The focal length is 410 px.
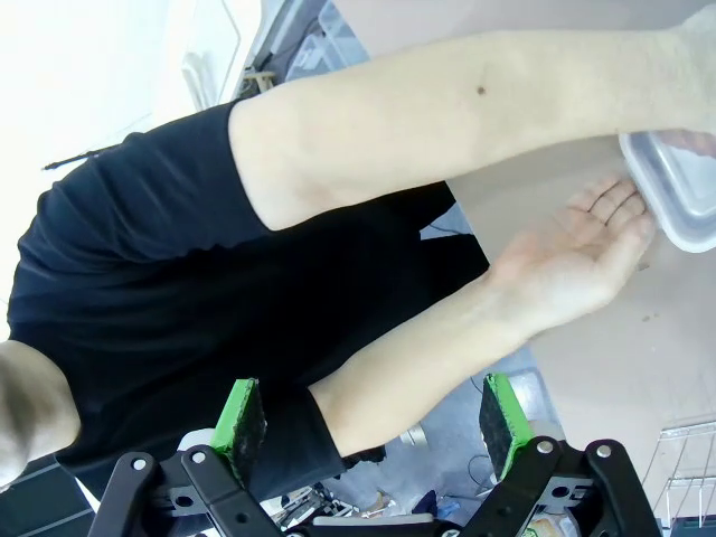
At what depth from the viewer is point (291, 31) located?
1.879 meters

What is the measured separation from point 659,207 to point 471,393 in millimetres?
1703

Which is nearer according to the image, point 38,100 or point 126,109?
point 38,100

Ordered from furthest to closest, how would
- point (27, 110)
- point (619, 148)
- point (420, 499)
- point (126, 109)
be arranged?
1. point (420, 499)
2. point (126, 109)
3. point (27, 110)
4. point (619, 148)

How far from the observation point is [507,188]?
0.440m

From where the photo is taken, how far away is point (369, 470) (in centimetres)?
304.7

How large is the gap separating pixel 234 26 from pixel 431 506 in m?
2.593

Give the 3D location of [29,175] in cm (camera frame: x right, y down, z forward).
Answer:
(-210.6, -61.2, 192.9)

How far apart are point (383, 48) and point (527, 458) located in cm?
54.5

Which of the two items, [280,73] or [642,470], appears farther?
[280,73]

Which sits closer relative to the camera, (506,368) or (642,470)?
(642,470)

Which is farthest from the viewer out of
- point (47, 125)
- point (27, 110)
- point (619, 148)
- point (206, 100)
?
point (47, 125)

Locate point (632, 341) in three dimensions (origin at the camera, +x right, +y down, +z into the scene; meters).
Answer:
(0.301, 0.078, 0.370)

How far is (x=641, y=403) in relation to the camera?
1.237 feet

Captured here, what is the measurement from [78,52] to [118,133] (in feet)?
2.385

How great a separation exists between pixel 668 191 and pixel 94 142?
2.809 meters

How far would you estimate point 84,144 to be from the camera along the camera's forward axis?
6.827ft

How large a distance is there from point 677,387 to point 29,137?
2.826 meters

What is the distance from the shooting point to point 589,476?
8.0 cm

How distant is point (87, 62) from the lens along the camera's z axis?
162.4 centimetres

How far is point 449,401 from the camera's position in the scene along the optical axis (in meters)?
1.976

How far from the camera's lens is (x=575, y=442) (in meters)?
0.472

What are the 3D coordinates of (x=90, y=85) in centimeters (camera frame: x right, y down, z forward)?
(-151.5, -104.4, 176.0)
